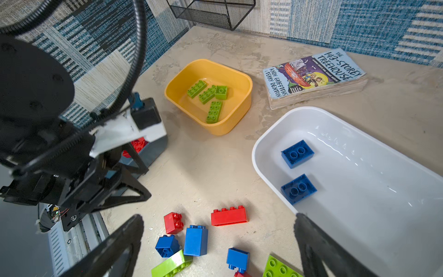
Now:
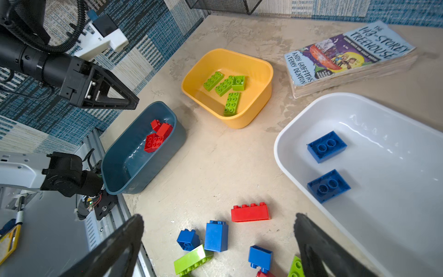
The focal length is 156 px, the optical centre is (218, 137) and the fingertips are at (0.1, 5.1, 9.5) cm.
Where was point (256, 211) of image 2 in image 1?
[235, 214]
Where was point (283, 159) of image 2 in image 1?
[260, 164]
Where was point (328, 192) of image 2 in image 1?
[298, 195]
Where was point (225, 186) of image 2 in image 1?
[205, 191]
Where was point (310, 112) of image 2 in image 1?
[284, 122]
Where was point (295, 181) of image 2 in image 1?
[270, 185]
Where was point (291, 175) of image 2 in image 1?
[267, 180]
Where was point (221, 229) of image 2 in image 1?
[201, 234]
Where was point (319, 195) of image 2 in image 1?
[291, 197]
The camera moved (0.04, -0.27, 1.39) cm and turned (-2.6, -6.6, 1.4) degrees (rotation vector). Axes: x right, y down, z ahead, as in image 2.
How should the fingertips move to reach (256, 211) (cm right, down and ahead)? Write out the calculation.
Same point in image 1: (235, 214)
Lens distortion: small
With the camera's turn undone = (235, 214) rotated by (2.6, 6.6, -1.4) degrees = (255, 206)
Shift in y = 206 - 211 = -5 px, too small to triangulate
Estimated depth ≈ 26.4 cm
Right of the camera ≈ 6.4 cm
Down from the camera ≈ 11.7 cm
Offset = (right, down, depth) - fingertips = (6.4, 11.7, 26.4) - (0.1, 5.1, 9.5) = (6.3, 6.6, 16.9) cm
Would closing now pinch that exact spot? no
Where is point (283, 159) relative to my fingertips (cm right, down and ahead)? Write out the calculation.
Same point in image 1: (260, 164)
Lens distortion: small
With the camera's turn undone = (260, 164) rotated by (2.6, 6.6, -1.4) degrees = (280, 156)
Shift in x = 280 - 283 = -3 px, too small to triangulate
Estimated depth ≈ 26.9 cm
Right of the camera ≈ 11.2 cm
Down from the camera ≈ 3.5 cm
Offset = (right, down, depth) - fingertips = (11.2, 3.5, 26.9) - (0.1, 5.1, 9.5) = (11.1, -1.6, 17.4) cm
Would closing now pinch that exact spot? no
